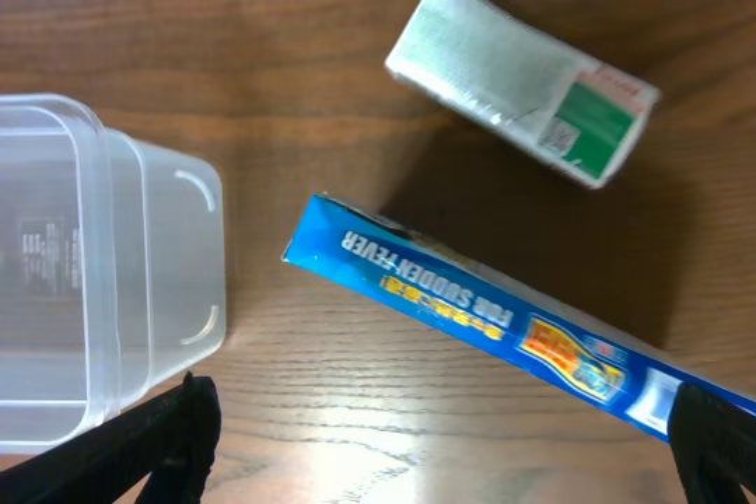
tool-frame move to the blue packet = 2.7cm left, then 1.1cm up, then 5.9cm forward
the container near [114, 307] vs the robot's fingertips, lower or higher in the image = higher
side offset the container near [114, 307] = 12.5cm left
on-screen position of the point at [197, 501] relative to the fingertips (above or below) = below
